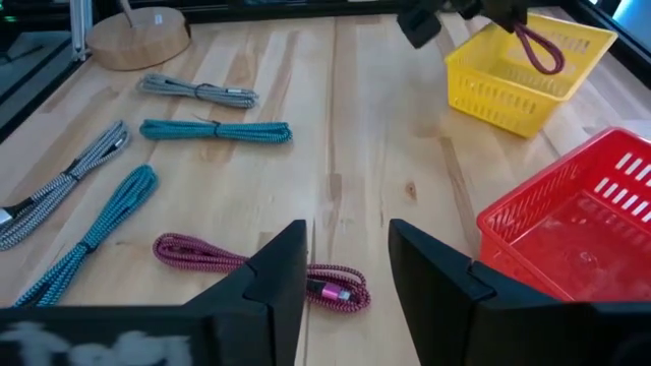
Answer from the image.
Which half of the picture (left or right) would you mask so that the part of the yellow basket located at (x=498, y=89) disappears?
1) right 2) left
1
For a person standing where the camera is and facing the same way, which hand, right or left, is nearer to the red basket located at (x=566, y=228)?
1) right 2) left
1
